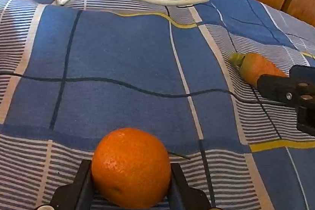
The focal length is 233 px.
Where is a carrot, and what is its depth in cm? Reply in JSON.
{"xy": [258, 67], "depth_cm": 17.8}
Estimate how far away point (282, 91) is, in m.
0.13
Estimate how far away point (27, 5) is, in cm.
19.2
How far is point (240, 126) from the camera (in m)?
0.16
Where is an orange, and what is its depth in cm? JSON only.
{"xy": [131, 168], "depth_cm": 9.5}
